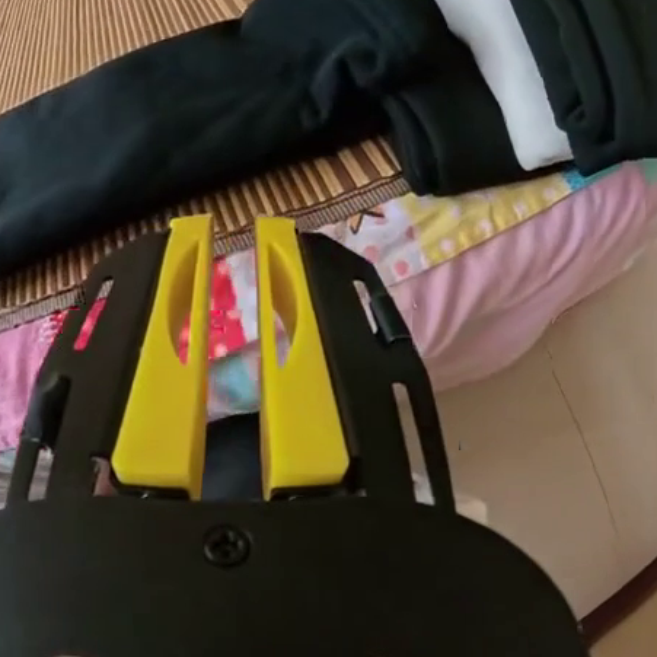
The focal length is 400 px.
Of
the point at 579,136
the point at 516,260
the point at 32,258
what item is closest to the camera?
the point at 579,136

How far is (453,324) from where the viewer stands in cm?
26.3

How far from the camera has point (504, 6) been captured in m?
0.18

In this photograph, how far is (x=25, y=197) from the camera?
0.618ft

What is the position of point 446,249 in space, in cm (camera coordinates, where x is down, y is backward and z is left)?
(-4.4, -24.1, -7.2)

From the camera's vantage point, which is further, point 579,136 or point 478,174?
point 478,174

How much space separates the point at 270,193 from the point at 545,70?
170 millimetres

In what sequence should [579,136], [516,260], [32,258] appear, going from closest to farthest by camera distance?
[579,136] → [32,258] → [516,260]

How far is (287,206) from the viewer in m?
0.24

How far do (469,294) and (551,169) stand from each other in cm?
10.5

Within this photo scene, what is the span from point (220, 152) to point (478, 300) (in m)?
0.18

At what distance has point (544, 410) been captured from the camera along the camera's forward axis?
812 millimetres

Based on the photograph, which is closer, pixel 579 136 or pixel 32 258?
pixel 579 136

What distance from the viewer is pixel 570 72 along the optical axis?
14.7 cm

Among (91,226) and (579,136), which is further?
(91,226)

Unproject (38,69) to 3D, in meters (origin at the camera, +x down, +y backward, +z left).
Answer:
(-0.263, -0.289, 0.296)

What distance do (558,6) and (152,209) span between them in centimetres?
24.5

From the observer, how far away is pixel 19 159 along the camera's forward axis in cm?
19.5

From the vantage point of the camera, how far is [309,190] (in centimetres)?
24.2

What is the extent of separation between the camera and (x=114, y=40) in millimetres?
297

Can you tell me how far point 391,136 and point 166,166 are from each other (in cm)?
14.4

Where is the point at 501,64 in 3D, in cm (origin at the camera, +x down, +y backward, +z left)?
(-14.6, -20.3, -11.3)

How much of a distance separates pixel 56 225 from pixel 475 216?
0.25 meters
